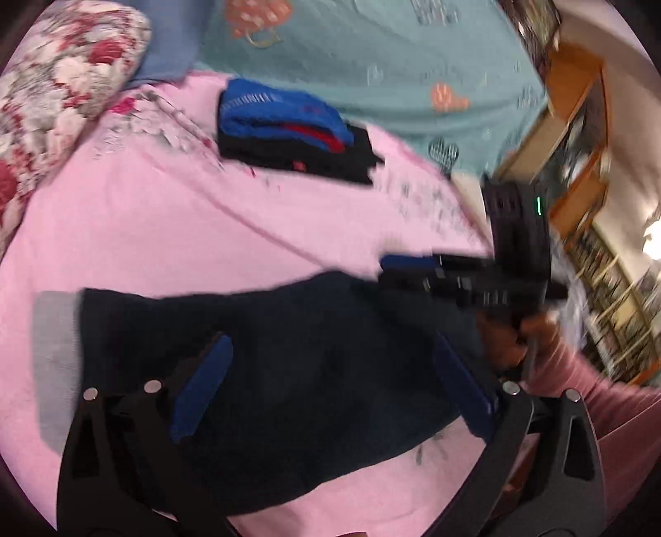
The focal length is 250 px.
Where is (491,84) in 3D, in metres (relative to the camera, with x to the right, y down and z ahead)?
(0.534, -0.591, 0.557)

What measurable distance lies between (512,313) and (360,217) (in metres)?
0.263

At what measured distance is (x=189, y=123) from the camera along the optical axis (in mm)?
305

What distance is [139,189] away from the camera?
0.211 metres

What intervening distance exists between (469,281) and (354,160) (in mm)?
335

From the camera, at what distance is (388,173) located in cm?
54.8

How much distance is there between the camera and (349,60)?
0.457m

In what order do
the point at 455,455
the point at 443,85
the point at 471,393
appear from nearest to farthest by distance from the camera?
the point at 471,393 → the point at 455,455 → the point at 443,85

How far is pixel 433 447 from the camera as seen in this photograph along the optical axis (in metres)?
0.173

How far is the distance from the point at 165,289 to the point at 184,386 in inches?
5.69

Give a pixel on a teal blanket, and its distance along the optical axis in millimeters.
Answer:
(372,62), 471 millimeters

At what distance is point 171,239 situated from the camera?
20.5 cm

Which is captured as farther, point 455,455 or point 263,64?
point 263,64

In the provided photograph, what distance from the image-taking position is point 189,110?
32.8 cm

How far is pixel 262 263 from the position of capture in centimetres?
24.2

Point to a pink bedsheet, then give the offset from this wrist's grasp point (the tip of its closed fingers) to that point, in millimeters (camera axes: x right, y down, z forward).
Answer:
[165, 231], offset (-156, -64, 75)

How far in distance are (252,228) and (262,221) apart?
0.018 metres

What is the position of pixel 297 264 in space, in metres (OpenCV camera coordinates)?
(-0.034, 0.002, 0.263)

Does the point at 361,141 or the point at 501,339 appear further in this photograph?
the point at 361,141

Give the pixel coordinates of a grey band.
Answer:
[56, 359]

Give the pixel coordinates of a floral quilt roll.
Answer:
(62, 91)
